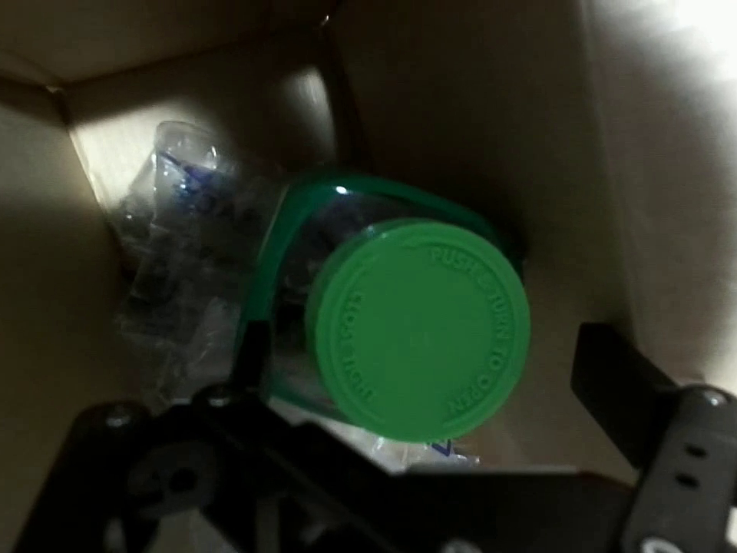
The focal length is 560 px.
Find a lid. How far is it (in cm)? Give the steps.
Pixel: (419, 312)
Edges: (395, 438), (438, 222)
Size in the image = sqrt((438 - 395)^2 + (438 - 222)^2) = 220 px
Real size: about 5.6 cm
Distance from the camera = focal length * real size / size in the image = 560 * 5.6 / 220 = 14.3 cm
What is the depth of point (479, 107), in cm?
17.7
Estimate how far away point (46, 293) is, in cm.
24.0
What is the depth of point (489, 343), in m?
0.14
